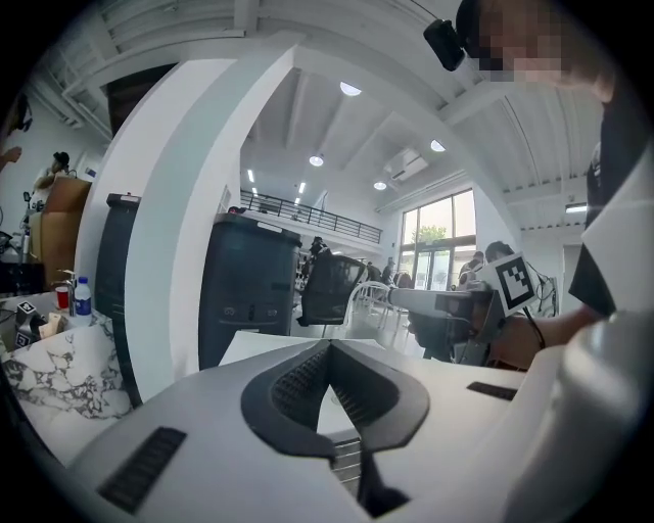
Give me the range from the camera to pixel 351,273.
Roughly 49.9in.
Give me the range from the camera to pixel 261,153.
Roughly 191.0in.
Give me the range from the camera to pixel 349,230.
Roughly 247.7in.
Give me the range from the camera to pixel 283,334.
Roughly 35.1in.
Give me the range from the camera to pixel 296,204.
Roughly 236.8in.
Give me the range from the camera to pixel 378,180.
Roughly 220.1in.
